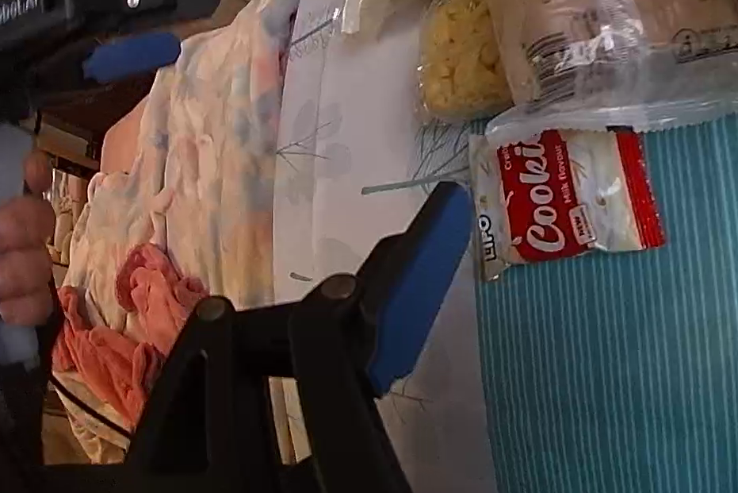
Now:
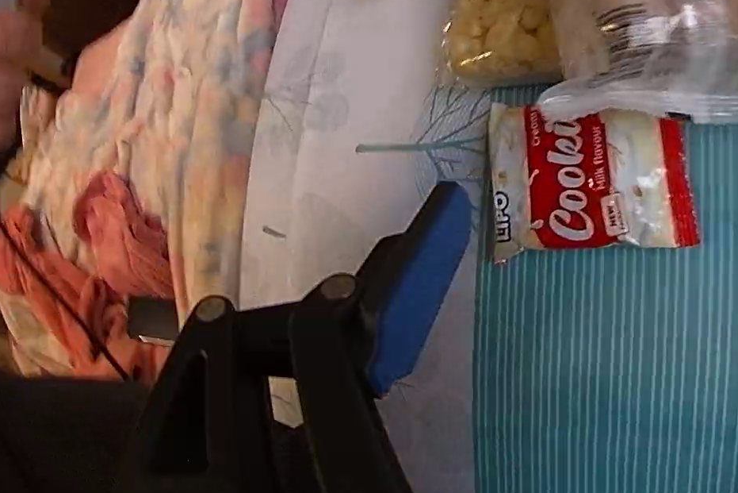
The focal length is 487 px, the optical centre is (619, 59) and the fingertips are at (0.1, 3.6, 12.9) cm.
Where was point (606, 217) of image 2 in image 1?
[575, 227]
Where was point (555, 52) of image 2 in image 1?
[506, 84]
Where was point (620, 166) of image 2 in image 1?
[583, 179]
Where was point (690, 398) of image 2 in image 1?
[678, 393]
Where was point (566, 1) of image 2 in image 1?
[505, 36]
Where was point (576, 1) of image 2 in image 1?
[512, 36]
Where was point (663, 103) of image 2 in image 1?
[601, 118]
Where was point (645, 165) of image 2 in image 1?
[607, 175]
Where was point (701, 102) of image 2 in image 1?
[641, 112]
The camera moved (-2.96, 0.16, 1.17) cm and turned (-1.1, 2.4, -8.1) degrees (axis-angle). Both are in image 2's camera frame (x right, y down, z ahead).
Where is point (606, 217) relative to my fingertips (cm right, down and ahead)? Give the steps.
Same point in image 1: (575, 227)
Lens distortion: small
Corrected for the turn = (575, 227) rotated by (1.1, -2.4, 8.1) degrees = (532, 208)
Disparity in x = 532 − 606 = -74 px
Pixels from centre = 532 − 619 = -87 px
Depth = (focal length × move right − pixels from centre × move ahead) / disparity = (487 × (-2.96) − (-87) × 1.17) / (-74) = (-1441.52 − (-101.79)) / (-74) = -1339.73 / (-74) = 18.1 cm
Right of the camera ≈ -0.5 cm
Down from the camera ≈ 6.1 cm
From the fingertips = (right, down, depth) − fingertips = (-0.5, 6.1, 18.1) − (0.1, 3.6, 12.9) = (-0.6, 2.5, 5.2) cm
Would closing now pinch that exact spot? no
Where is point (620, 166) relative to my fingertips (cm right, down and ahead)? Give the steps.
Same point in image 1: (583, 179)
Lens distortion: small
Corrected for the turn = (583, 179) rotated by (1.1, -2.4, 8.1) degrees = (547, 162)
Disparity in x = 547 − 620 = -73 px
Pixels from centre = 547 − 619 = -72 px
Depth = (focal length × move right − pixels from centre × move ahead) / disparity = (487 × (-2.96) − (-72) × 1.17) / (-73) = (-1441.52 − (-84.24)) / (-73) = -1357.28 / (-73) = 18.6 cm
Right of the camera = (x − centre x) × depth / focal length = (620 − 619) × 18.6 / 487 = 0.0 cm
Down from the camera = (y − centre y) × depth / focal length = (166 − 59) × 18.6 / 487 = 4.1 cm
From the fingertips = (right, down, depth) − fingertips = (0.0, 4.1, 18.6) − (0.1, 3.6, 12.9) = (-0.1, 0.5, 5.7) cm
Would closing now pinch that exact spot? no
